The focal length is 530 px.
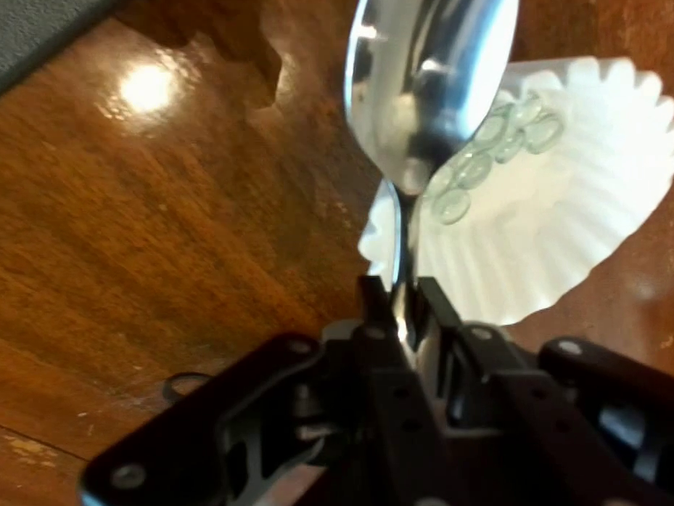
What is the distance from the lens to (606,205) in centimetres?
28.1

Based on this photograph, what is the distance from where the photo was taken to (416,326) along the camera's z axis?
0.16 m

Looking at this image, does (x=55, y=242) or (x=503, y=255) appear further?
(x=503, y=255)

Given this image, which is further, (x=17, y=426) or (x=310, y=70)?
(x=17, y=426)

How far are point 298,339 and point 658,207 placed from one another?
32.8 cm

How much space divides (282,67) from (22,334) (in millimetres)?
167

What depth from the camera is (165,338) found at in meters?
0.27

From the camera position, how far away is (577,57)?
231mm

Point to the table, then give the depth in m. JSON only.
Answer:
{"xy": [122, 245], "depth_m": 0.225}

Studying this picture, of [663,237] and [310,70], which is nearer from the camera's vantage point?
[310,70]

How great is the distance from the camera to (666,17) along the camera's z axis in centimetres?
25.9

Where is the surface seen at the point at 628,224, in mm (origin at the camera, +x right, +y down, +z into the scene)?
(147, -14, 280)

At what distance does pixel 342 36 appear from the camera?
0.20 m

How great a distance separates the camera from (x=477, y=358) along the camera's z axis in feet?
0.39

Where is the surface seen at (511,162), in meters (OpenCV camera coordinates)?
(0.088, -0.045, 0.275)

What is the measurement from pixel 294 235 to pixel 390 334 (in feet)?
0.45

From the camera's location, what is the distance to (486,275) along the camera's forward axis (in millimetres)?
293

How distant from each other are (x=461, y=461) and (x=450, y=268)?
203mm
